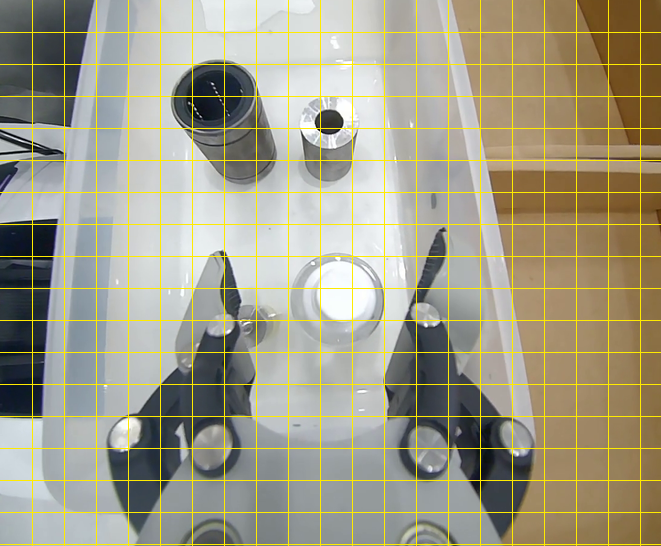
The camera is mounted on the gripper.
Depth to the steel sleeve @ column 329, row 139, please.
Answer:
around 176 millimeters
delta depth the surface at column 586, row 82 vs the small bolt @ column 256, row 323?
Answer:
around 59 millimeters
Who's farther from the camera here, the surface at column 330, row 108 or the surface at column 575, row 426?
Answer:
the surface at column 575, row 426
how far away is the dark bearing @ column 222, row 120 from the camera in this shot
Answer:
around 157 millimeters
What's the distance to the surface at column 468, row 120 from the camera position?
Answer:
around 128 millimeters
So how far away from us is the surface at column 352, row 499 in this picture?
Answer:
around 54 millimeters
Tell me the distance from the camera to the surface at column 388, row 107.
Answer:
around 232 millimeters
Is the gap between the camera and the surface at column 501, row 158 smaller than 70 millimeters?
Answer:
nope
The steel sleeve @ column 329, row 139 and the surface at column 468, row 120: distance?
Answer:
around 83 millimeters
